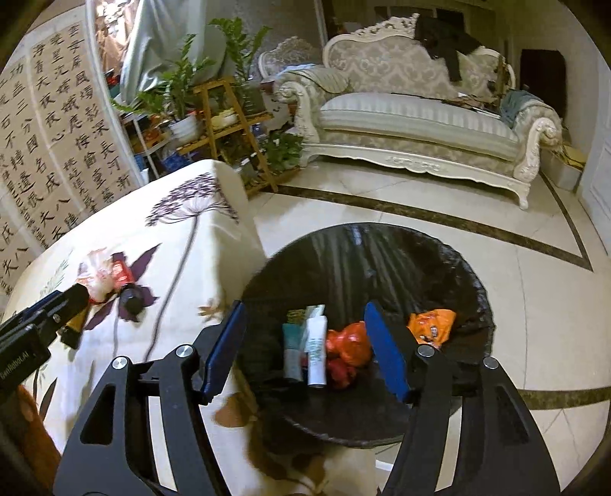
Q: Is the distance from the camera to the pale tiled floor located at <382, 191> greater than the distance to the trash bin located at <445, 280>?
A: yes
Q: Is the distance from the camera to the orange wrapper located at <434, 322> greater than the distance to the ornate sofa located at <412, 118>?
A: no
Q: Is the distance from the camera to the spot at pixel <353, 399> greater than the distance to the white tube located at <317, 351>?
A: no
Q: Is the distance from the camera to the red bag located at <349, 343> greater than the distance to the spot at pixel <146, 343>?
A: yes
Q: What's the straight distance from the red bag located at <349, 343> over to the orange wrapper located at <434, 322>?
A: 10.5 cm
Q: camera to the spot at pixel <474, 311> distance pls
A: 20.2 cm
